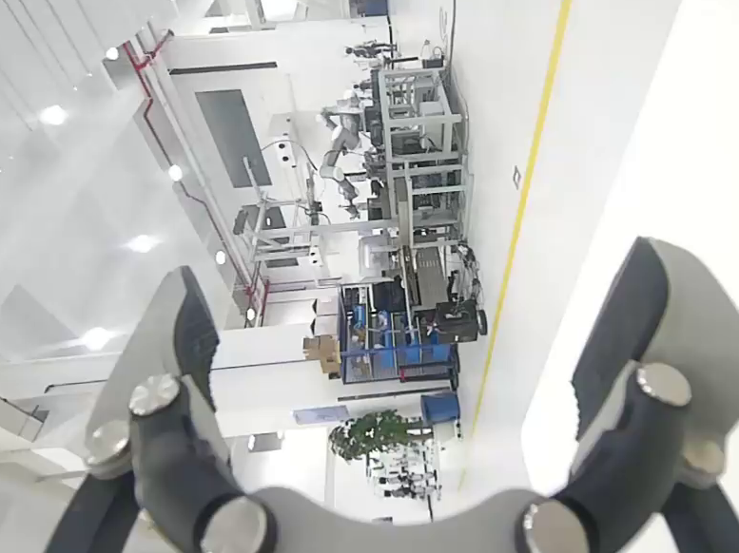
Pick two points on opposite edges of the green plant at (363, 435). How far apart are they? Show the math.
Physical span ≈ 118.6 cm
Edges: (331, 447), (410, 420)
Span in the image = √((410 − 331)² + (447 − 420)²) = 83 px
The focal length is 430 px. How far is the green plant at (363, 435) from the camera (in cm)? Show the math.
Distance from the camera = focal length × physical span ÷ span in the image = 430 × 118.6 ÷ 83 = 614.4 cm
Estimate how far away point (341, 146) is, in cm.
417.5
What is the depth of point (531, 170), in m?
2.566
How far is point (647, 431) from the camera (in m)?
0.069
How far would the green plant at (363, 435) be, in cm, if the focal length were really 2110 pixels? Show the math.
Distance from the camera = focal length × physical span ÷ span in the image = 2110 × 118.6 ÷ 83 = 3015.0 cm
